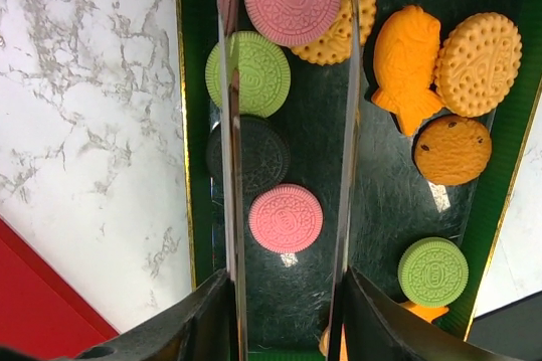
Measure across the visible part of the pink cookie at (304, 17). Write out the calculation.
Actual span ≈ 4.0 cm
Edge pixels: (249, 17), (336, 17)
Span in the image = 336 - 249 = 87 px
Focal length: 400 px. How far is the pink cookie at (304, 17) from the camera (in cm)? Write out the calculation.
Depth = focal length × actual span / span in the image = 400 × 4.0 / 87 = 18.4 cm
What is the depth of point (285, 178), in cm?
23.5
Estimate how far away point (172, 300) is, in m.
0.274
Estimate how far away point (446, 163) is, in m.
0.225
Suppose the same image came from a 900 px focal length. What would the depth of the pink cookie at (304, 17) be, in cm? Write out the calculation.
Depth = focal length × actual span / span in the image = 900 × 4.0 / 87 = 41.4 cm
